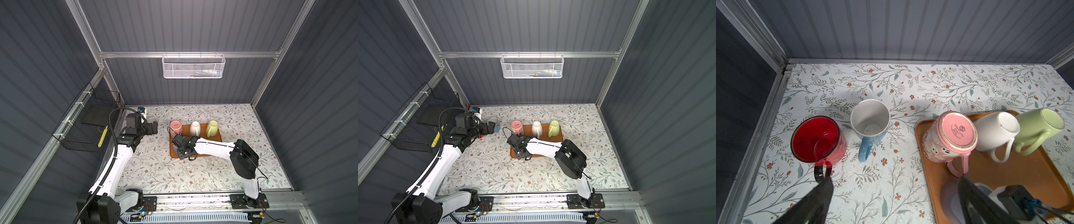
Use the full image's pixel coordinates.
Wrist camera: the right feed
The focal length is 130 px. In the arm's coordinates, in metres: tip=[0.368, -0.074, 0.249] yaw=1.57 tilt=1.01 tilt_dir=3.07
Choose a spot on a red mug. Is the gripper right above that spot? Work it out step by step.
Red mug: pixel (816, 139)
Going straight down, the gripper lands at: (885, 189)
Gap right in the image ≈ -0.173 m
Gap up in the image ≈ 0.101 m
Image right, in the arm's axes = (cos(yaw), sin(yaw)) = (cos(1.57), sin(1.57)) = (0.001, 1.000)
Image up, in the arm's axes = (-sin(yaw), cos(yaw)) = (-1.000, 0.001)
Move = gap right × image right + gap up × image up = -0.173 × (0.001, 1.000) + 0.101 × (-1.000, 0.001) = (-0.101, -0.173) m
New position = tip + move = (0.368, -0.074) + (-0.101, -0.173) = (0.267, -0.247) m
Distance to move = √((-0.101)² + (-0.173)²) = 0.200 m
Lined up (within 0.02 m)? 0.200 ≥ 0.02, so no
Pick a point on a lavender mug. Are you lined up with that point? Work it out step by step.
Lavender mug: pixel (950, 197)
Going straight down, the gripper lands at: (885, 189)
Gap right in the image ≈ 0.138 m
Gap up in the image ≈ -0.016 m
Image right, in the arm's axes = (cos(yaw), sin(yaw)) = (cos(1.57), sin(1.57)) = (0.001, 1.000)
Image up, in the arm's axes = (-sin(yaw), cos(yaw)) = (-1.000, 0.001)
Move = gap right × image right + gap up × image up = 0.138 × (0.001, 1.000) + (-0.016) × (-1.000, 0.001) = (0.016, 0.138) m
New position = tip + move = (0.368, -0.074) + (0.016, 0.138) = (0.384, 0.064) m
Distance to move = √(0.016² + 0.138²) = 0.139 m
Lined up (within 0.02 m)? 0.139 ≥ 0.02, so no
